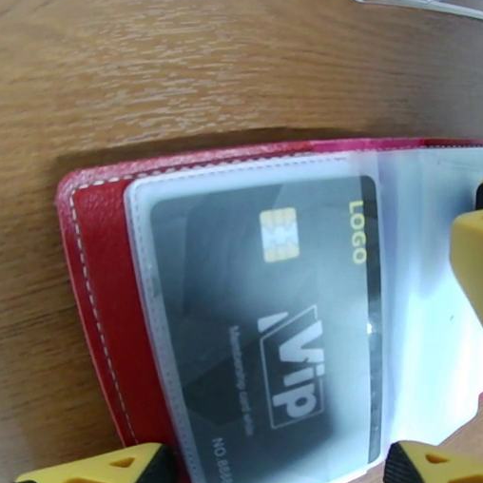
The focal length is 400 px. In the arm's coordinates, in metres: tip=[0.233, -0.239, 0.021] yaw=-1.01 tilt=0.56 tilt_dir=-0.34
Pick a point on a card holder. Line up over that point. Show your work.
Card holder: at (98, 273)
Where the gripper would land: (292, 452)
Gap right in the picture ≈ -0.041 m
Gap up in the picture ≈ 0.048 m
Picture right, in the arm's axes = (cos(yaw), sin(yaw)) = (cos(-1.01), sin(-1.01)) = (0.532, -0.847)
Picture up, in the arm's axes = (-sin(yaw), cos(yaw)) = (0.847, 0.532)
Move = gap right · picture right + gap up · picture up = -0.041 · (0.532, -0.847) + 0.048 · (0.847, 0.532) = (0.019, 0.060) m
Target = tip + move = (0.233, -0.239) + (0.019, 0.060) = (0.252, -0.179) m
Length of the move = √(0.019² + 0.060²) = 0.063 m
Lined up already (within 0.02 m)? 0.063 ≥ 0.02, so no
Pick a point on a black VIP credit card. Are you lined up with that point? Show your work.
Black VIP credit card: at (275, 331)
Where the gripper would land: (292, 452)
Gap right in the picture ≈ -0.006 m
Gap up in the picture ≈ 0.033 m
Picture right, in the arm's axes = (cos(yaw), sin(yaw)) = (cos(-1.01), sin(-1.01)) = (0.532, -0.847)
Picture up, in the arm's axes = (-sin(yaw), cos(yaw)) = (0.847, 0.532)
Move = gap right · picture right + gap up · picture up = -0.006 · (0.532, -0.847) + 0.033 · (0.847, 0.532) = (0.025, 0.023) m
Target = tip + move = (0.233, -0.239) + (0.025, 0.023) = (0.258, -0.216) m
Length of the move = √(0.025² + 0.023²) = 0.034 m
Lined up (within 0.02 m)? 0.034 ≥ 0.02, so no
